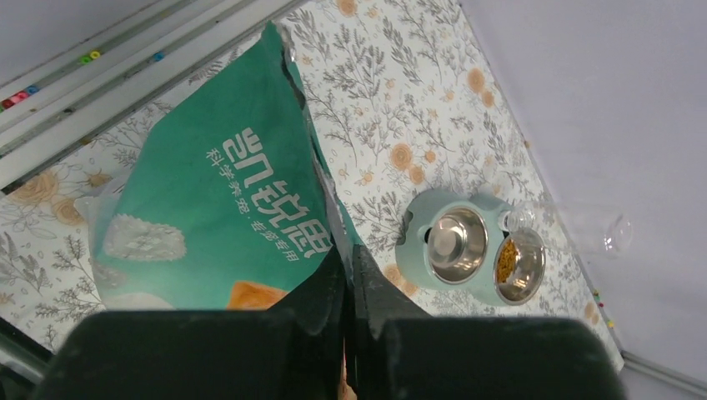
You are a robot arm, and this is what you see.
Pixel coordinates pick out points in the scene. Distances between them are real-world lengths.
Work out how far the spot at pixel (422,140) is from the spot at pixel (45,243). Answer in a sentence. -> The straight-line distance between the spot at pixel (422,140) and the spot at pixel (45,243) is 48.0 cm.
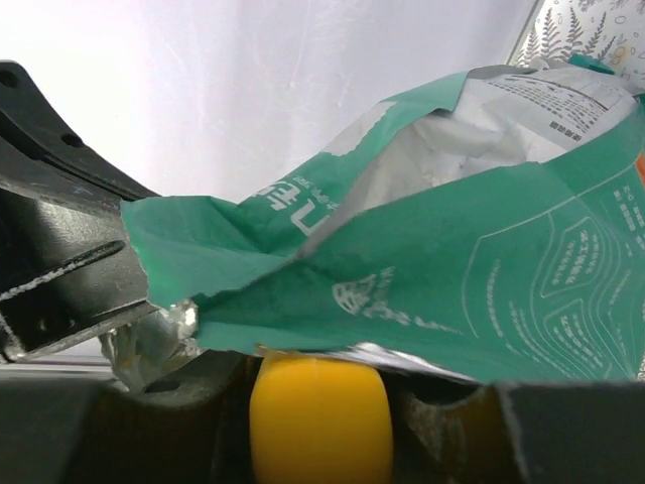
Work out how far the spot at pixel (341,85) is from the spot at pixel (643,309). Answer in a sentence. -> The straight-line distance between the spot at pixel (341,85) and the spot at pixel (643,309) is 43.9 cm.
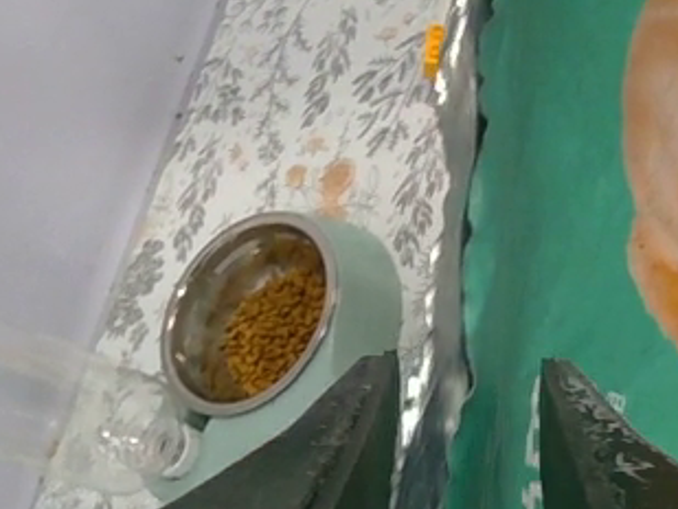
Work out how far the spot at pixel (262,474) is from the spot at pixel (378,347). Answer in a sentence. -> The straight-line distance between the spot at pixel (262,474) and the spot at pixel (378,347) is 47.6 cm.
